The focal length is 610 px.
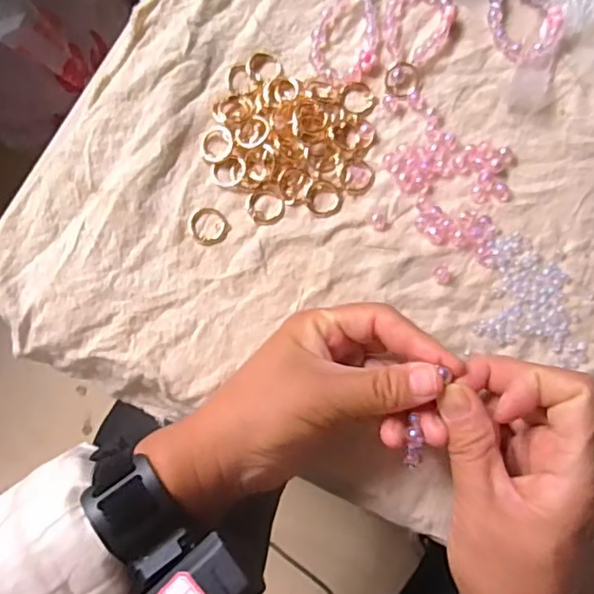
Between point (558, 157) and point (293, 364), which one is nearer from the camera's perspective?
point (293, 364)

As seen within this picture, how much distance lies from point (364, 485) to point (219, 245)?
6.54 inches

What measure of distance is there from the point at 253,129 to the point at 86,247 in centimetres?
12.4

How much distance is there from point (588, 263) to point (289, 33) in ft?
0.785

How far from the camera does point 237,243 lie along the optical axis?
0.372 m

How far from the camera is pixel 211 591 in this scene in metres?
0.281

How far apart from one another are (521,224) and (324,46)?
170 mm

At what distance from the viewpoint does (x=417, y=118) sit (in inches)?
15.14

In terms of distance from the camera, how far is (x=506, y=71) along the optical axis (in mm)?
389

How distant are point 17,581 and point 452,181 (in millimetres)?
317

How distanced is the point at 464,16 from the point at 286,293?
218 mm

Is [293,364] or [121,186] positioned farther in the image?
[121,186]

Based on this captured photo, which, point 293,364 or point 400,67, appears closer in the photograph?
point 293,364

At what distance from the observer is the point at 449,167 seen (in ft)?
1.241

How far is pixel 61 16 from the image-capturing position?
0.851 meters

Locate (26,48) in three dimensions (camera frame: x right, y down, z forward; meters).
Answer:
(-0.349, -0.323, 0.783)

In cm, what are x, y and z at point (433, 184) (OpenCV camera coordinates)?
(8.6, -7.1, 37.7)

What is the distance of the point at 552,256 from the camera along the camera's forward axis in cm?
37.1

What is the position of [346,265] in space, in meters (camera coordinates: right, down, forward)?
(0.031, -0.020, 0.369)

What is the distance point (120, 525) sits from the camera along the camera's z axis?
0.286m

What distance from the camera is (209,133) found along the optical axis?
1.240 feet
